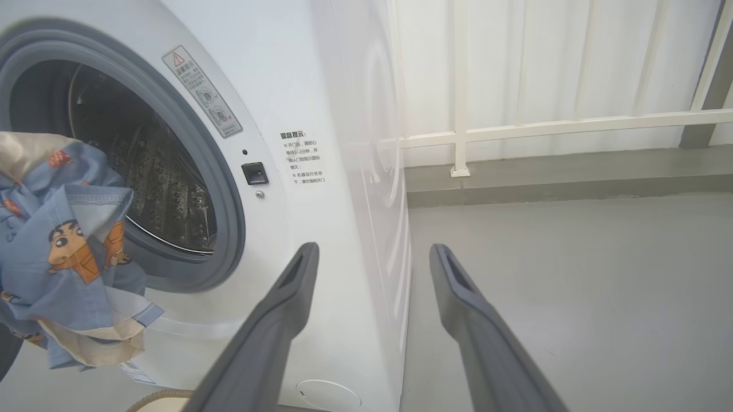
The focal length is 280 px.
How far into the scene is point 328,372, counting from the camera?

approximately 388 mm

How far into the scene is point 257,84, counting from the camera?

approximately 208 mm

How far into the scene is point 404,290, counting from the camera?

approximately 551 mm

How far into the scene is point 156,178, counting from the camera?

approximately 568 mm

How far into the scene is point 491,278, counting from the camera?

approximately 687 mm

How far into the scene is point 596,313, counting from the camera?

approximately 553 mm

